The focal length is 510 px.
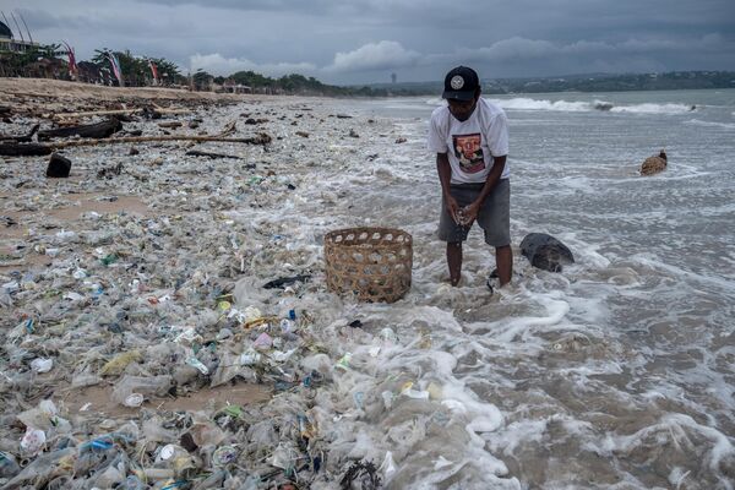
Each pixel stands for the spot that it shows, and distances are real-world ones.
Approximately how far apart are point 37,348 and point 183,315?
3.19 ft

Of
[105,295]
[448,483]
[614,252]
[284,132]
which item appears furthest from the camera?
[284,132]

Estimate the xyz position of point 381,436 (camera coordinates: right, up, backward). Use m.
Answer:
(0.07, -0.97, -2.59)

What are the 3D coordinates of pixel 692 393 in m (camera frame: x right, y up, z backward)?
(1.88, -0.86, -2.96)

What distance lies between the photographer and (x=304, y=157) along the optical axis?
12.6 meters

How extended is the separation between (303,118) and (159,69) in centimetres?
5668

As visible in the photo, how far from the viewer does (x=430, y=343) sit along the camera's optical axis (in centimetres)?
360

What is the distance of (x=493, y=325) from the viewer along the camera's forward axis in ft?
13.0

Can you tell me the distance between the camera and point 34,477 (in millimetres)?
2258

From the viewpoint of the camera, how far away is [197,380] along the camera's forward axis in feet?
10.3

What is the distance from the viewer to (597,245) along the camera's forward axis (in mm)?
5863

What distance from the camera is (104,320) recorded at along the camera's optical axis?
378cm

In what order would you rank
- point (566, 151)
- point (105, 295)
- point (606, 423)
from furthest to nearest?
point (566, 151) > point (105, 295) > point (606, 423)

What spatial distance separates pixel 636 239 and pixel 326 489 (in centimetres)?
518

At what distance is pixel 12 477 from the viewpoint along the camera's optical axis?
230 centimetres

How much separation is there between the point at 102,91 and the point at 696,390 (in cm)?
4238

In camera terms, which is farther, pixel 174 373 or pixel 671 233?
pixel 671 233

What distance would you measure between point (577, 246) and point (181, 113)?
23.9 metres

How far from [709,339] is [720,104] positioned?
43.1 meters

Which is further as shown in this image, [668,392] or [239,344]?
[239,344]

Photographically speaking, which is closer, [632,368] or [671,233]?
[632,368]

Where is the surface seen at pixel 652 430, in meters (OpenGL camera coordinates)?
(1.45, -0.94, -2.61)

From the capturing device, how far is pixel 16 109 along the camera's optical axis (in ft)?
64.2
